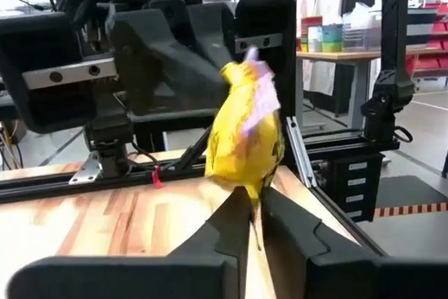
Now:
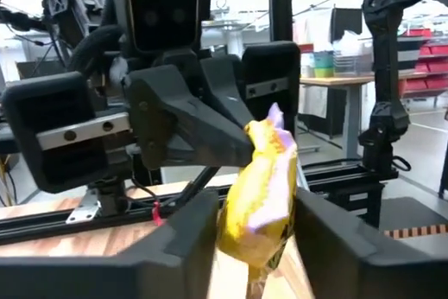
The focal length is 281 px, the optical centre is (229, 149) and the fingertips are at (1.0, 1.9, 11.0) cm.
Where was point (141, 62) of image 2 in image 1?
[128, 7]
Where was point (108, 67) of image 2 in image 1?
[103, 22]
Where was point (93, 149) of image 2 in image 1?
[81, 94]
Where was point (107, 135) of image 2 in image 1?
[94, 79]
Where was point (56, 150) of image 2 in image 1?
[43, 91]
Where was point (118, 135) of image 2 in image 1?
[106, 81]
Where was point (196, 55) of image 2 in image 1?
[184, 2]
